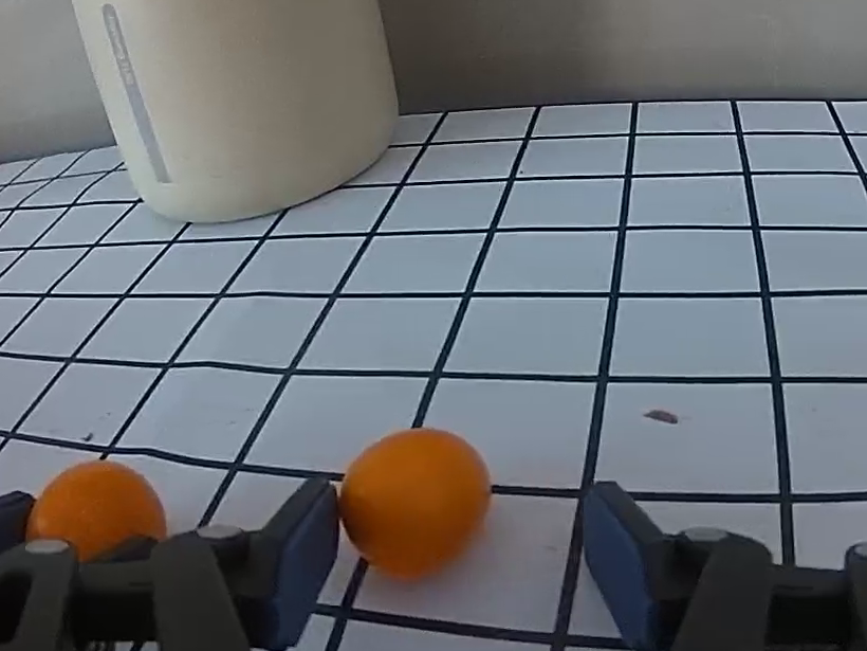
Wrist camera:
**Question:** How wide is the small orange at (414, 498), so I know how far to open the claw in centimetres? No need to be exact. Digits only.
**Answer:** 3

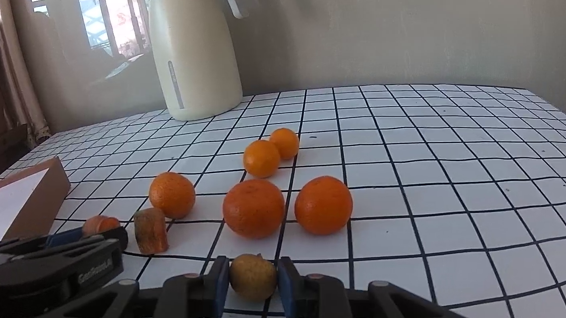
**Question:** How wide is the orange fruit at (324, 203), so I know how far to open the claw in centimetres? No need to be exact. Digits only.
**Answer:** 4

